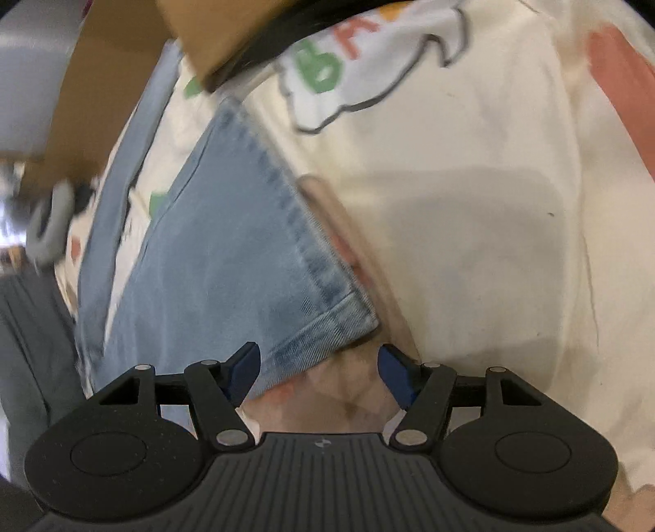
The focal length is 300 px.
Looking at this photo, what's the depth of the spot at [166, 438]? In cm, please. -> Approx. 5.1 centimetres.
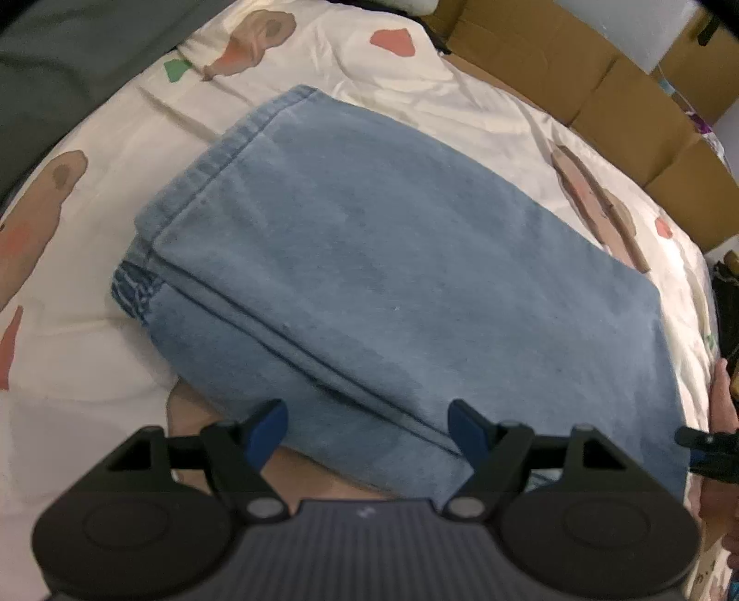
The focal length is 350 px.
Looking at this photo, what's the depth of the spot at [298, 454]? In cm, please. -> Approx. 17.9 centimetres.
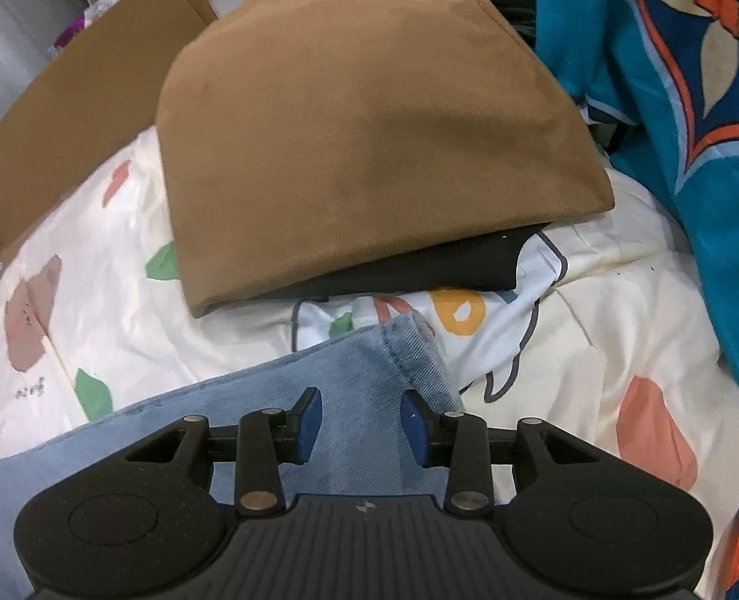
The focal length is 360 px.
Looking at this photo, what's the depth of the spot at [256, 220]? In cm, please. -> Approx. 18.9 centimetres.
